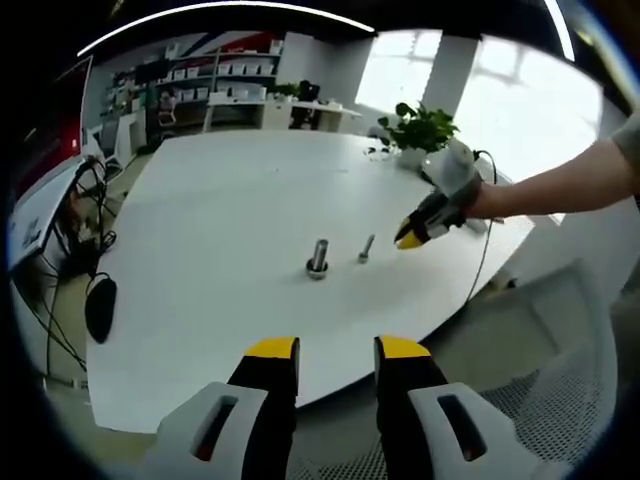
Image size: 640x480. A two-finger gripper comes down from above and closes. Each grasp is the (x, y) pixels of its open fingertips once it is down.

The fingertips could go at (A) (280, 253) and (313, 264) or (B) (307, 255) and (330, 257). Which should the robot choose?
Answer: B

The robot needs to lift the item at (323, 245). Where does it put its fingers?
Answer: [[299, 255], [338, 260]]

